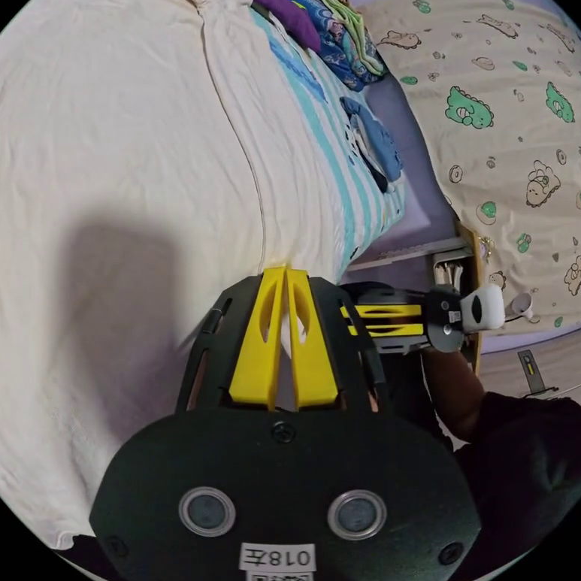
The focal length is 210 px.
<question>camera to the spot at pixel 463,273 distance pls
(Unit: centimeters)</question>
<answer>86 cm</answer>
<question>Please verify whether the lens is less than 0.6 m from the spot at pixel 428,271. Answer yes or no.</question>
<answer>no</answer>
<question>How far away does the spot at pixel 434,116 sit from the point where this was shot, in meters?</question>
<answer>0.79 m</answer>
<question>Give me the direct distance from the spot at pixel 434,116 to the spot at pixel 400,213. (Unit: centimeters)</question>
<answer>67 cm</answer>
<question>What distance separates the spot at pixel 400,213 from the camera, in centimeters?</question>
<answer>119 cm</answer>
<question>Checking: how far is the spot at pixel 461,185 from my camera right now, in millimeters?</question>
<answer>935 mm</answer>
